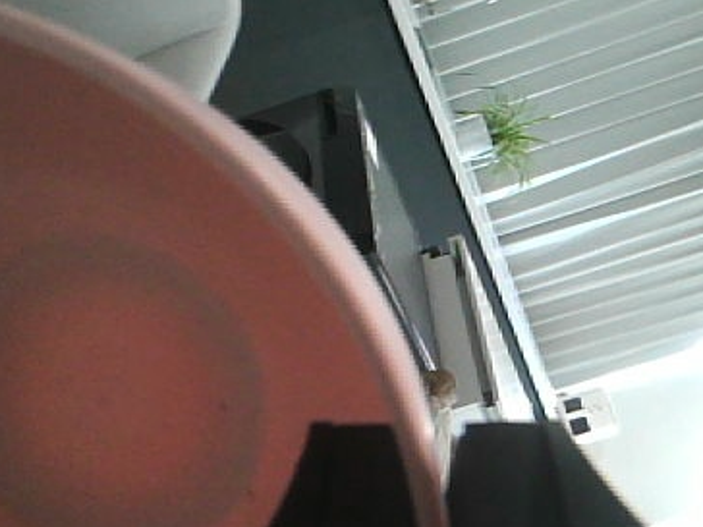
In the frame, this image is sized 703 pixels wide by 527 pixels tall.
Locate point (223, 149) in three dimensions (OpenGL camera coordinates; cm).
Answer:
(-1.4, 1.3, -10.7)

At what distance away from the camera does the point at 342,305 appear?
0.348 ft

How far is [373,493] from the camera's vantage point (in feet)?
0.310

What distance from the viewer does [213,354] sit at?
0.516 ft

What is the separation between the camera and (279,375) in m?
0.154

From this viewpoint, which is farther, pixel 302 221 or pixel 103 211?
pixel 103 211

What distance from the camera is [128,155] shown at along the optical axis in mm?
139

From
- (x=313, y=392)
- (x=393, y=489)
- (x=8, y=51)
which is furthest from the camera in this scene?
(x=313, y=392)

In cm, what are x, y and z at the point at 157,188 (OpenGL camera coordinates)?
(-2.9, 1.1, -14.3)

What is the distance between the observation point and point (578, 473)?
0.307ft

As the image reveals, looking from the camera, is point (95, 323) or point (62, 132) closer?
point (62, 132)

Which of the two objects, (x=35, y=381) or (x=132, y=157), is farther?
(x=35, y=381)

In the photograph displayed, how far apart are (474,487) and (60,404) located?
9.1 centimetres

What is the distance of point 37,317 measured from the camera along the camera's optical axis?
0.526ft

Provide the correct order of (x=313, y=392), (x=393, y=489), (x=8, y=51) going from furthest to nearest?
(x=313, y=392) → (x=8, y=51) → (x=393, y=489)

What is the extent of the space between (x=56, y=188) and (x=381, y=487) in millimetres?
79

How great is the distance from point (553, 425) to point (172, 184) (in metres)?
0.066

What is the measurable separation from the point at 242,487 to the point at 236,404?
0.55 inches

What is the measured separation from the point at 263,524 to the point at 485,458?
0.067 meters

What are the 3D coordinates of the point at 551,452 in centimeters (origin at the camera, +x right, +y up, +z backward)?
(2.1, -2.0, -10.1)

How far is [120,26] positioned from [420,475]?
3.377ft

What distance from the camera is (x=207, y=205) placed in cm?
14.0

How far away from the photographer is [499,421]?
109 mm
